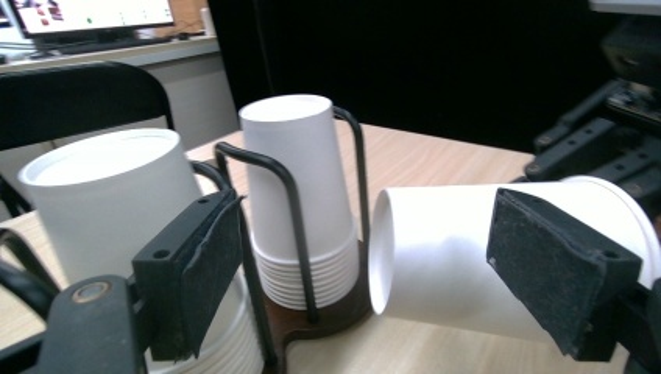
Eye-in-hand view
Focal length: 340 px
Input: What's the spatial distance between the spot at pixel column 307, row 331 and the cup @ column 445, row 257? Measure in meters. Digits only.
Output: 0.134
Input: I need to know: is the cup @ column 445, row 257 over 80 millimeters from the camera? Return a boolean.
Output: true
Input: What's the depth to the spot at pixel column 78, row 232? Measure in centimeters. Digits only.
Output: 11.6
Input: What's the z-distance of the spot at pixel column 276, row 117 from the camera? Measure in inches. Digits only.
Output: 7.2
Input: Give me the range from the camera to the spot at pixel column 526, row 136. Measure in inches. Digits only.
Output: 40.3
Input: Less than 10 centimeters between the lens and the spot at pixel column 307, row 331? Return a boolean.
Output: false
